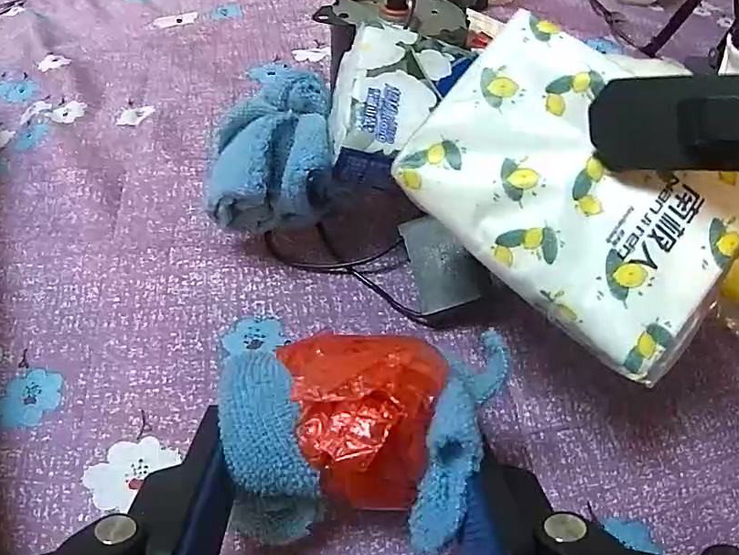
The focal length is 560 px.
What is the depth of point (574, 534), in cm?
7.4
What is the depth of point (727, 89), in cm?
8.0
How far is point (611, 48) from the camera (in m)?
0.313
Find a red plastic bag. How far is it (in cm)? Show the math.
Pixel: (365, 394)
Edge pixels: (355, 507), (362, 336)
Size in pixels = sqrt((362 - 355)^2 + (507 - 336)^2) = 171 px
True size: about 3.2 cm
Distance = focal length * true size / size in pixels = 560 * 3.2 / 171 = 10.5 cm
